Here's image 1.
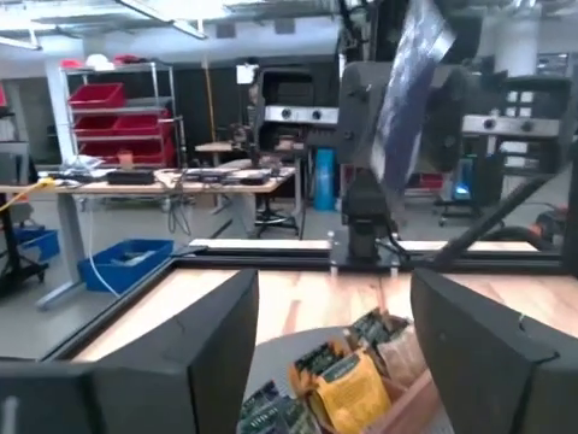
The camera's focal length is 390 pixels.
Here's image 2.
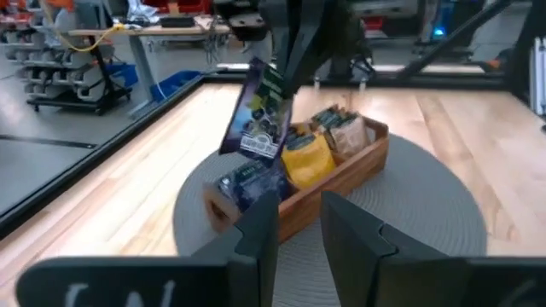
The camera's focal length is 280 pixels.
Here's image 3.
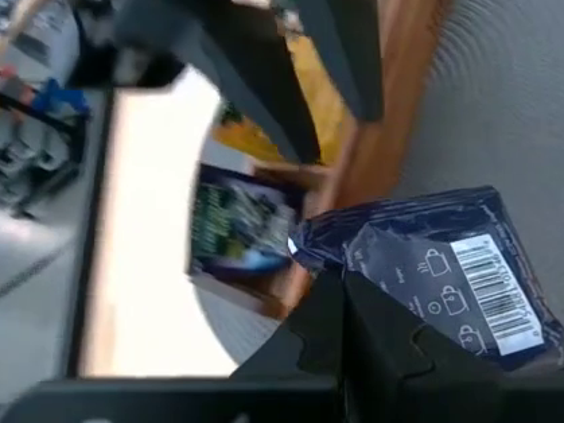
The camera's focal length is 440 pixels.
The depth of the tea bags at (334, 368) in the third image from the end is 0.3m.
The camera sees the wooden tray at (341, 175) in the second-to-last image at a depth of 0.3m.
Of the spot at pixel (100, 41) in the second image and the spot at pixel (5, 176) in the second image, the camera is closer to the spot at pixel (5, 176) in the second image.
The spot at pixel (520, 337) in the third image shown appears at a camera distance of 0.1m.
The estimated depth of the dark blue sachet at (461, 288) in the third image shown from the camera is 0.1m.
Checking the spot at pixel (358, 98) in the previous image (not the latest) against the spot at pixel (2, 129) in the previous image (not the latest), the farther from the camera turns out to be the spot at pixel (2, 129) in the previous image (not the latest).
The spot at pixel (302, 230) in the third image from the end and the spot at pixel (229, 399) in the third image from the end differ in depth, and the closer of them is the spot at pixel (229, 399) in the third image from the end.
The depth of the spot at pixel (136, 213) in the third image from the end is 4.1m.
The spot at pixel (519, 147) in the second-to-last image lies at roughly 0.4m from the camera.
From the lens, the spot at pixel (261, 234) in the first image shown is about 3.4m away.
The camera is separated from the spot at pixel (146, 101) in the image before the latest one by 2.9m.
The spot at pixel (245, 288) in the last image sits 0.2m from the camera.
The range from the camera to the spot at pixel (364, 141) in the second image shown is 0.4m.
